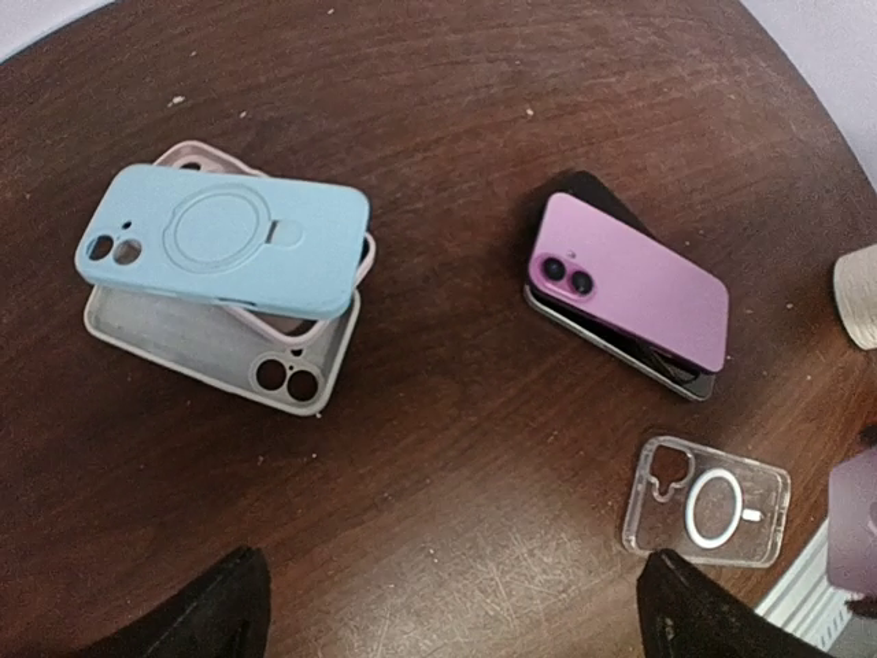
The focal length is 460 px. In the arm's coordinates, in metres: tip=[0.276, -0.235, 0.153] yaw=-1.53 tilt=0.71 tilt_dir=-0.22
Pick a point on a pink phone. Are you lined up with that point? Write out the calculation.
Pink phone: at (595, 263)
Going straight down, the gripper lands at: (397, 514)
Gap right in the picture ≈ 0.108 m
Gap up in the picture ≈ 0.138 m
Picture right, in the arm's axes = (cos(yaw), sin(yaw)) = (cos(-1.53), sin(-1.53)) = (0.041, -0.999)
Picture up, in the arm's axes = (-sin(yaw), cos(yaw)) = (0.999, 0.041)
Move = gap right × picture right + gap up × picture up = 0.108 × (0.041, -0.999) + 0.138 × (0.999, 0.041) = (0.142, -0.102) m
New position = tip + move = (0.276, -0.235) + (0.142, -0.102) = (0.418, -0.337) m
Length of the move = √(0.142² + (-0.102)²) = 0.175 m
Lined up (within 0.02 m)? 0.175 ≥ 0.02, so no
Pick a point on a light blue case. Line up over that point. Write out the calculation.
Light blue case: at (272, 246)
Going straight down, the gripper lands at: (397, 514)
Gap right in the picture ≈ -0.067 m
Gap up in the picture ≈ 0.125 m
Picture right, in the arm's axes = (cos(yaw), sin(yaw)) = (cos(-1.53), sin(-1.53)) = (0.041, -0.999)
Picture up, in the arm's axes = (-sin(yaw), cos(yaw)) = (0.999, 0.041)
Move = gap right × picture right + gap up × picture up = -0.067 × (0.041, -0.999) + 0.125 × (0.999, 0.041) = (0.122, 0.072) m
New position = tip + move = (0.276, -0.235) + (0.122, 0.072) = (0.398, -0.163) m
Length of the move = √(0.122² + 0.072²) = 0.142 m
Lined up already (within 0.02 m)? 0.142 ≥ 0.02, so no
